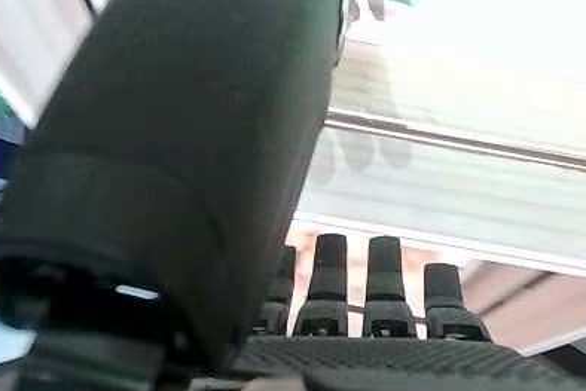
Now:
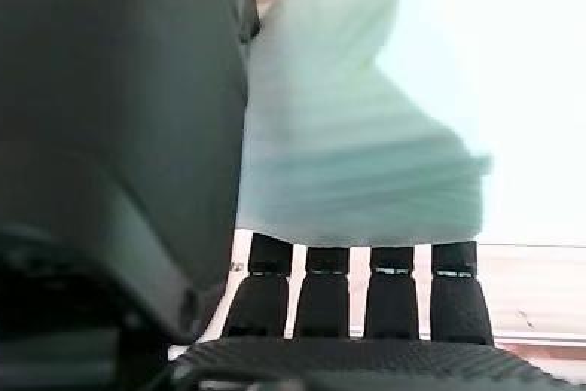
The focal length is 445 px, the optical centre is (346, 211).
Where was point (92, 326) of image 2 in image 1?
on the gripper
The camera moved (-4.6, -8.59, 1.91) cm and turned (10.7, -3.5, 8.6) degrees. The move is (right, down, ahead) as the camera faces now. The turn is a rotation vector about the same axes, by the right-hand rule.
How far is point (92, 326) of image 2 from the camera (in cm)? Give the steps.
In image 1: it moves with the camera, so can't triangulate
Depth ≈ 5.1 cm
